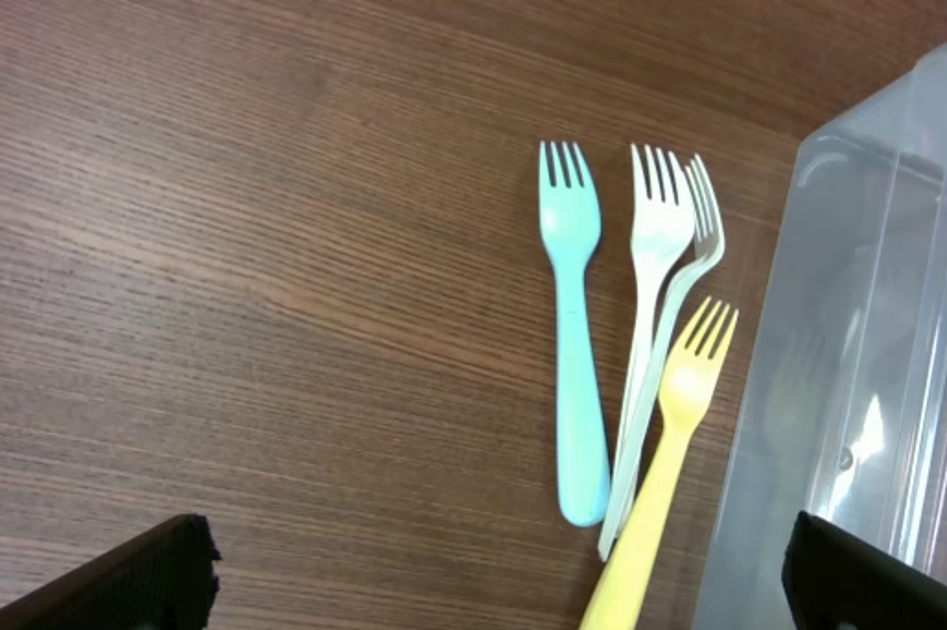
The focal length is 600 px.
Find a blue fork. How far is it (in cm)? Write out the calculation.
Position in the image: (568, 201)
Opposite edges: (567, 143), (581, 526)
Apparent size = √((581 - 567)² + (526 - 143)²) = 383 px
Actual size ≈ 15.8 cm
Distance = focal length · actual size / apparent size = 600 · 15.8 / 383 = 24.8 cm
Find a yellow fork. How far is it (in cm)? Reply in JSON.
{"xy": [699, 349], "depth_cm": 25.8}
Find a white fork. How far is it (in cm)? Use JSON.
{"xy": [708, 220], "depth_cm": 25.1}
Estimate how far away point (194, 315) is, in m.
0.218
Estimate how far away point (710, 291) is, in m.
0.266
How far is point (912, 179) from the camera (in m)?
0.293
